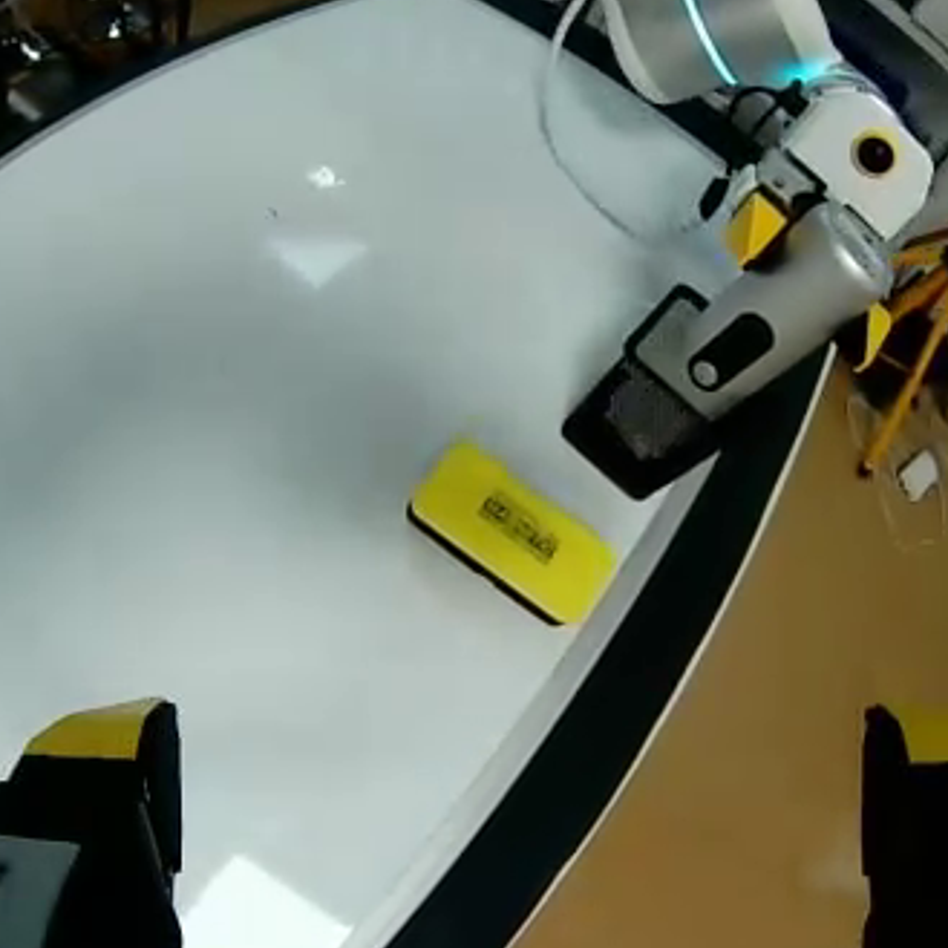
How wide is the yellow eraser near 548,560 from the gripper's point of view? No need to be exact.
about 5 cm
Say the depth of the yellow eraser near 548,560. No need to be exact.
about 32 cm
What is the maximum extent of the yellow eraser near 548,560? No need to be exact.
about 11 cm
